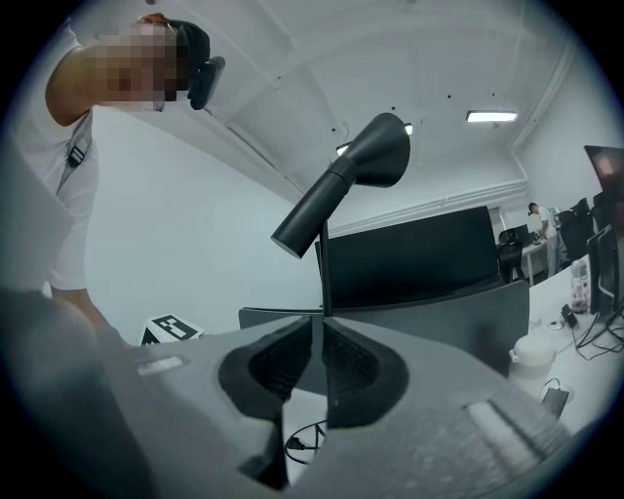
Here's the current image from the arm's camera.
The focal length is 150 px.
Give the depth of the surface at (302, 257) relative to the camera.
roughly 2.69 meters
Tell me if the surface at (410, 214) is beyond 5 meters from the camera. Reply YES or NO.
NO
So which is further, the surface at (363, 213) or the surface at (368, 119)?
the surface at (363, 213)
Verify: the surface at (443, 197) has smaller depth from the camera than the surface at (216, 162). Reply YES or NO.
NO
